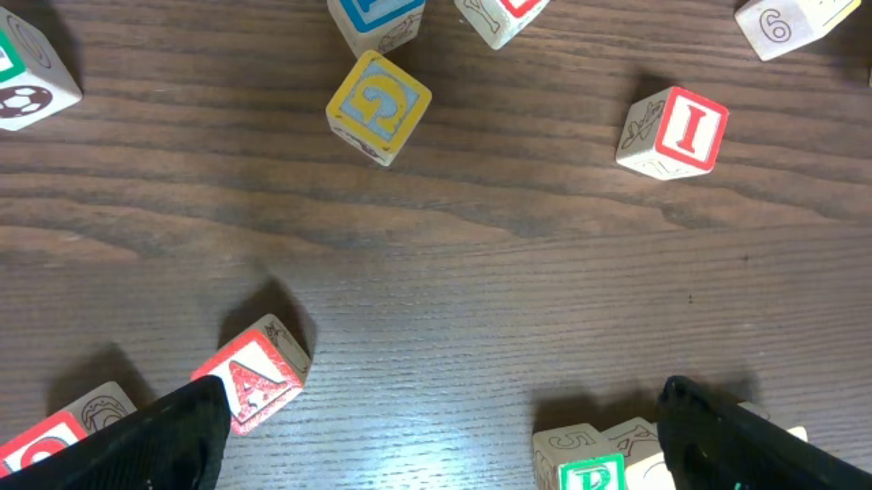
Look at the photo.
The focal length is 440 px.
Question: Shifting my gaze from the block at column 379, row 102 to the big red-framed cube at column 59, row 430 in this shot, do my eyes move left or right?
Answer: left

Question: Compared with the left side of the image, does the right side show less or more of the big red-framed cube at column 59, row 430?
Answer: less

